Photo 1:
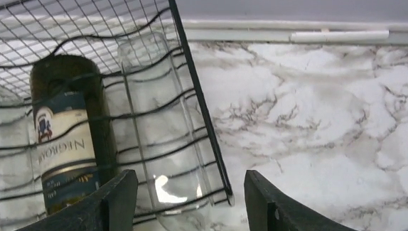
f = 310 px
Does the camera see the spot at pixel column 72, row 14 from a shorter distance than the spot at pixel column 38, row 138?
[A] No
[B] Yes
A
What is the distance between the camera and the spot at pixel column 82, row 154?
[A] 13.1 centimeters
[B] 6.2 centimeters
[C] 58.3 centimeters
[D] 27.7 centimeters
D
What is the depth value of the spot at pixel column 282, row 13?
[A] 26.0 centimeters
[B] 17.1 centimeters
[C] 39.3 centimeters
C
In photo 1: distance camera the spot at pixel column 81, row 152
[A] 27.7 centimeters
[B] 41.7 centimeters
A
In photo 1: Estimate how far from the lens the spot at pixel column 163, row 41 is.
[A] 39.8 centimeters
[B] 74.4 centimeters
A
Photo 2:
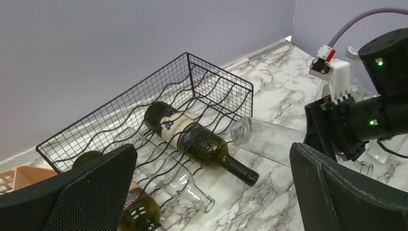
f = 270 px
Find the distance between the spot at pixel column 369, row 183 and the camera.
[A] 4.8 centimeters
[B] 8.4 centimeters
B
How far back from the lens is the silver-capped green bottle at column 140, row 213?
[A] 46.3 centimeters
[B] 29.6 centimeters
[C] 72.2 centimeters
A
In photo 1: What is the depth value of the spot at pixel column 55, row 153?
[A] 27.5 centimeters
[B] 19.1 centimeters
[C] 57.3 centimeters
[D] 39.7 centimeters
A
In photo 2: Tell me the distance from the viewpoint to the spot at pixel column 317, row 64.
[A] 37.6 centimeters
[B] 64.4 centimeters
A
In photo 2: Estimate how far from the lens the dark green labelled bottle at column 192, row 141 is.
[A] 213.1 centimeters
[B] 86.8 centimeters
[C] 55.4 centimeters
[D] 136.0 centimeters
C
